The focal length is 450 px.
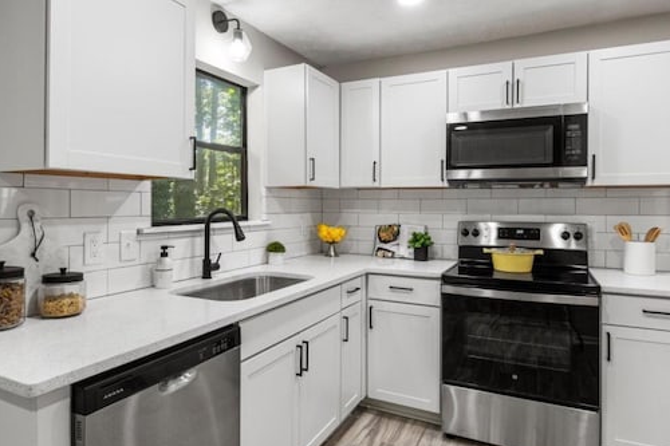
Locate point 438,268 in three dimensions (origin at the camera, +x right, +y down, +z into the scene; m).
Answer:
(0.64, 0.28, 2.81)

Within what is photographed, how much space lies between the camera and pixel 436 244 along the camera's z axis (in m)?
3.27

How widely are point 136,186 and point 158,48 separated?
25.4 inches

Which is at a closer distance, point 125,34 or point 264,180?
point 125,34

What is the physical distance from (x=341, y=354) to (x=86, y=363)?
158cm

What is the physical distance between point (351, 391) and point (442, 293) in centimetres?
78

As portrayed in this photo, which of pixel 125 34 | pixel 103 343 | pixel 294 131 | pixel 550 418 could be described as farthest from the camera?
pixel 294 131

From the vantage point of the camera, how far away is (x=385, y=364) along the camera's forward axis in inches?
109

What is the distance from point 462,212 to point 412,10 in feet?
4.52

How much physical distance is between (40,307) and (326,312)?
1.27m

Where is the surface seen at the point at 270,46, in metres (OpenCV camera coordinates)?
(-0.44, -1.20, 2.99)

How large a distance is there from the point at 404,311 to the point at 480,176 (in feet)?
3.07

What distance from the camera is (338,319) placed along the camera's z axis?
8.08 ft

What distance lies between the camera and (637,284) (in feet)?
7.57

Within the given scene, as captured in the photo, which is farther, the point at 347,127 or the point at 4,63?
the point at 347,127

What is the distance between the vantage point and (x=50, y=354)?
116 cm

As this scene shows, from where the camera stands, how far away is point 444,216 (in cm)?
324

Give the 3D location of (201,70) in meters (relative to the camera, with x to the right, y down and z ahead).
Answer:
(-0.77, -0.88, 2.52)

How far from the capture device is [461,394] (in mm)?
2518

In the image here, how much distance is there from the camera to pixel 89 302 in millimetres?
1771

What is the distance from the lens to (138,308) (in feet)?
5.52

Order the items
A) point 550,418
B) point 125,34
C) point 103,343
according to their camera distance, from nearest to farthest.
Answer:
1. point 103,343
2. point 125,34
3. point 550,418
